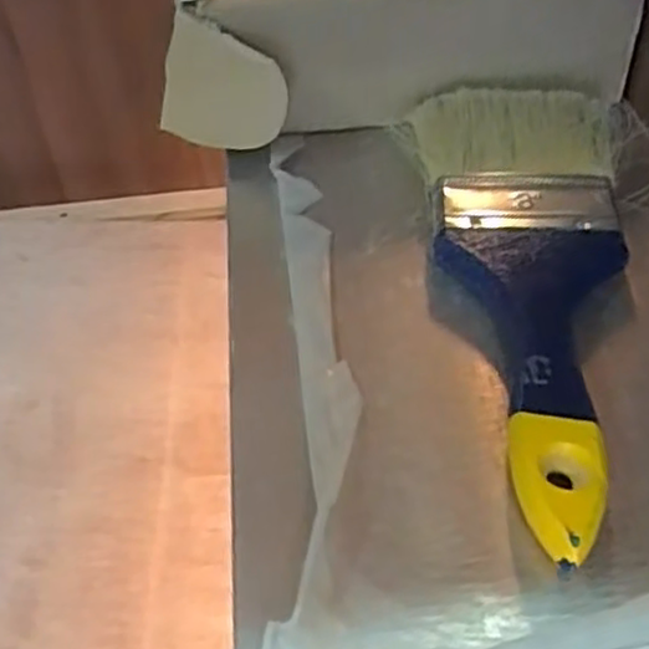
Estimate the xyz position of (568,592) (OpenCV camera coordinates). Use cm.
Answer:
(6.8, 7.4, 24.5)

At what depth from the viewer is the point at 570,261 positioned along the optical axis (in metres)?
0.318

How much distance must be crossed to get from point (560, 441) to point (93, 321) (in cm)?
50.5

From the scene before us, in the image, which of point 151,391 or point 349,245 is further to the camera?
point 151,391

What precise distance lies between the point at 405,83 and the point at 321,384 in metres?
0.161

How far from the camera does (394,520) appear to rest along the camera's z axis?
10.39 inches

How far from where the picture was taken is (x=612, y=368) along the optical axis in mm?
298

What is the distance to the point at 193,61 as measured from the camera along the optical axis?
360 millimetres

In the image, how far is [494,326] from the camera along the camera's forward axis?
301 millimetres

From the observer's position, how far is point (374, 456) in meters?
0.280

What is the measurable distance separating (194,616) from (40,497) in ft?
0.462

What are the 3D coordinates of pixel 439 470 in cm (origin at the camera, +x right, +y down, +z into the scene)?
(3.7, 4.6, 27.6)

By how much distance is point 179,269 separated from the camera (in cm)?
72.4

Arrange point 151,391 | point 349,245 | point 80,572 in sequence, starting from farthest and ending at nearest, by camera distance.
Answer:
point 151,391
point 80,572
point 349,245

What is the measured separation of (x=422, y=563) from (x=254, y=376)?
92mm

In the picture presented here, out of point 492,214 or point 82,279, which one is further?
point 82,279

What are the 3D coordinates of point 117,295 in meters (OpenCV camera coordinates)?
(-0.173, -0.025, 0.707)

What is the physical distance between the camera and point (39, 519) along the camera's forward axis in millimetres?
579

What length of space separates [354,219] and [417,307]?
5.5 cm

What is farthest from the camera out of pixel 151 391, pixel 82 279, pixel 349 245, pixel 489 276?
pixel 82 279

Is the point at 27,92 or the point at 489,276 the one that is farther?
the point at 27,92

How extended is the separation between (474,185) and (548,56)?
0.080 metres

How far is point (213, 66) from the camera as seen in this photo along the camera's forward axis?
357 mm
